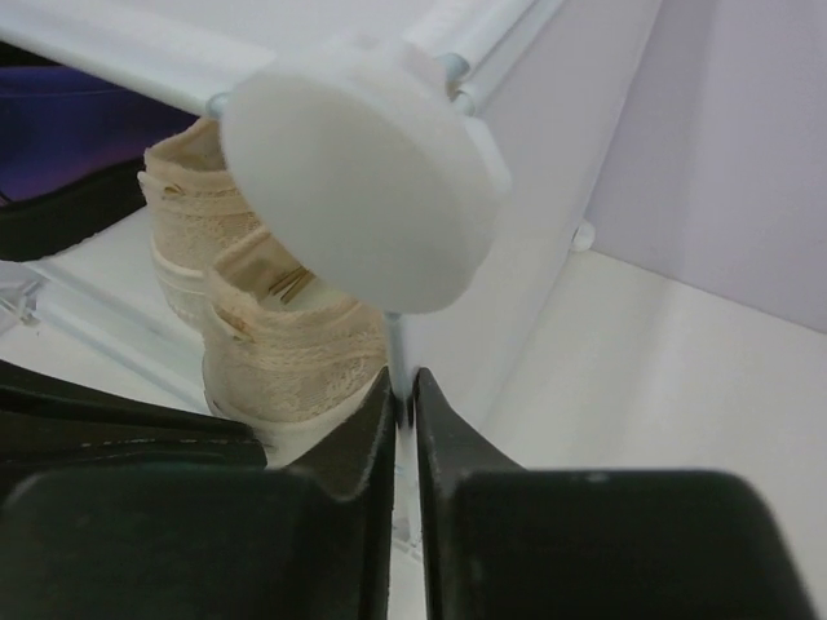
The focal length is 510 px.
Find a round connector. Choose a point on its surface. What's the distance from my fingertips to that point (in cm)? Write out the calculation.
Where the fingertips would meet: pixel (404, 382), depth ≈ 14.9 cm
Round connector: pixel (362, 182), depth ≈ 7.1 cm
Ahead = object depth − fingertip depth = 7.1 − 14.9 = -7.8 cm
Right of the fingertips ≈ -0.5 cm
Down from the fingertips ≈ -3.9 cm
Distance = √(ahead² + right² + down²) = √((-7.8)² + (-0.5)² + (-3.9)²) = 8.7 cm
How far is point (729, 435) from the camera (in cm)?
37.4
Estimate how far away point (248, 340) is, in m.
0.15
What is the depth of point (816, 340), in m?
0.42
